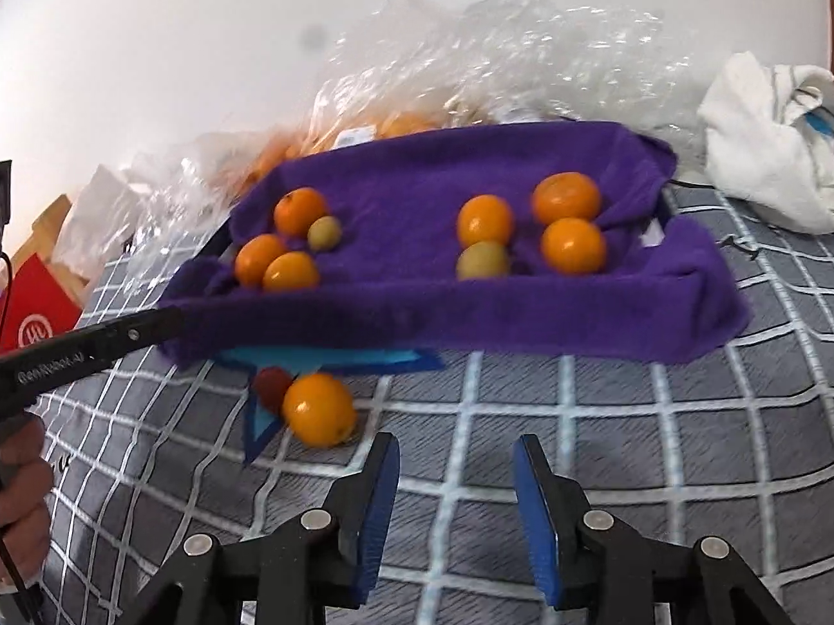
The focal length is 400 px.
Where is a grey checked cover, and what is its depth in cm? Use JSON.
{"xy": [759, 445], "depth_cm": 12.4}
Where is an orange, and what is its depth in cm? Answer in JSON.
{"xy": [319, 412], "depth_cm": 15.8}
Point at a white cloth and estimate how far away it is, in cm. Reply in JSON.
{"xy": [769, 163], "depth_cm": 18.2}
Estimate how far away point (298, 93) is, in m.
0.426
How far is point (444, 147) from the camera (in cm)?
30.9
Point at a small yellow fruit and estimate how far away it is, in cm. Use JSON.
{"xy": [487, 259], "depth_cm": 19.6}
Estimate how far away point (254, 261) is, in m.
0.241
